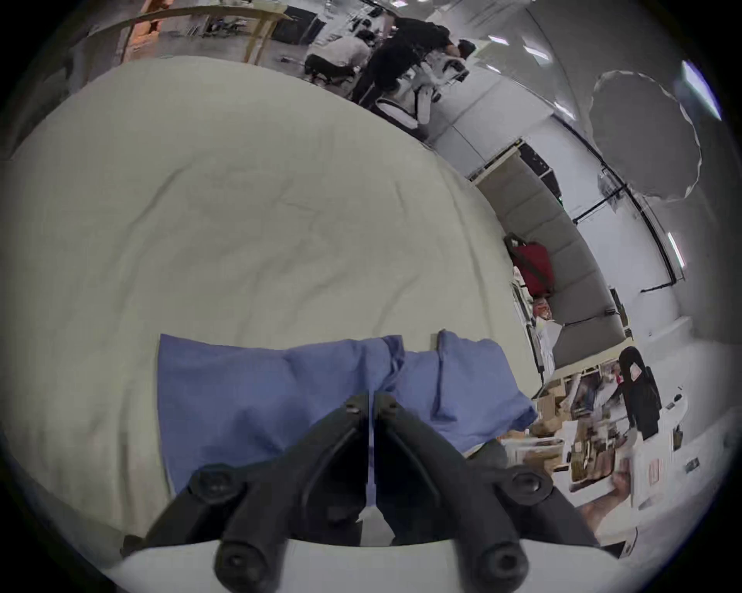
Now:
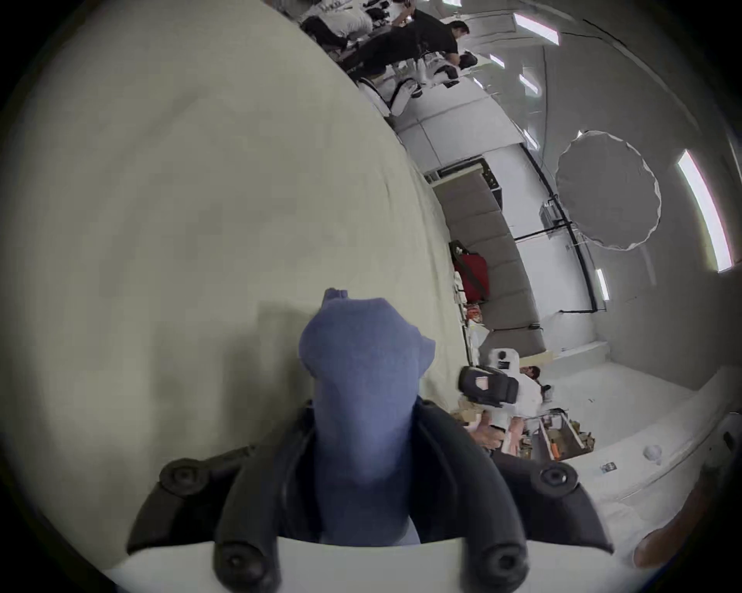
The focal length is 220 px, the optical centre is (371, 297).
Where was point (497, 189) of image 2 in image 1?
[549, 171]
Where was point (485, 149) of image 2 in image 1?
[522, 132]
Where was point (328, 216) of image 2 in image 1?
[308, 235]
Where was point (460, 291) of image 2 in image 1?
[523, 287]
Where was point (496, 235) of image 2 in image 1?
[549, 218]
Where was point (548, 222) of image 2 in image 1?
[608, 194]
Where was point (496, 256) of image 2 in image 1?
[555, 241]
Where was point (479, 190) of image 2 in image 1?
[521, 174]
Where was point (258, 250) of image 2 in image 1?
[229, 276]
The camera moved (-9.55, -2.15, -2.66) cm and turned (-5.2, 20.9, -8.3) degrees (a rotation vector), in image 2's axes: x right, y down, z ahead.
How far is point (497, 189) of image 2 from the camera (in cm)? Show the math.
In image 1: (549, 171)
Lens distortion: too large to triangulate
Depth by eye ≈ 343.4 cm
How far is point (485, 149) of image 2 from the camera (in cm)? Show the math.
In image 1: (522, 132)
Lens distortion: too large to triangulate
Depth by eye ≈ 212.0 cm
